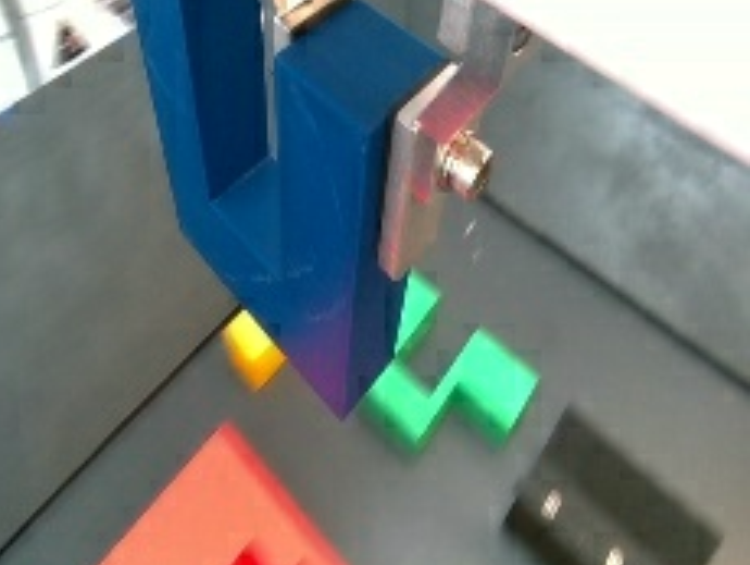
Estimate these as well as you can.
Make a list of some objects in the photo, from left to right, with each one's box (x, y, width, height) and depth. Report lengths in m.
yellow block: [222, 310, 65, 82]; 0.436 m
green block: [362, 271, 176, 183]; 0.425 m

